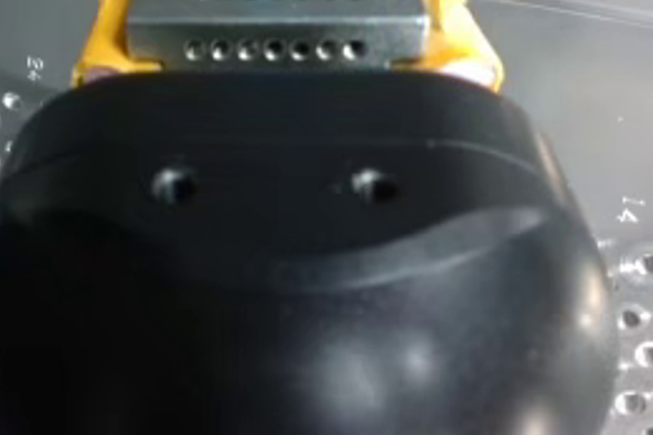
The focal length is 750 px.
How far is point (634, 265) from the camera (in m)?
0.224
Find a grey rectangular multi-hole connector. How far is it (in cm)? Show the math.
Pixel: (332, 13)
Edges: (131, 10), (422, 7)
Size in the image = √((422 - 131)² + (10 - 7)²) = 291 px
Physical size ≈ 4.6 cm
Depth = focal length · physical size / size in the image = 750 · 4.6 / 291 = 11.9 cm
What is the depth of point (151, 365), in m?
0.068
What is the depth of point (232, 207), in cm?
7.4
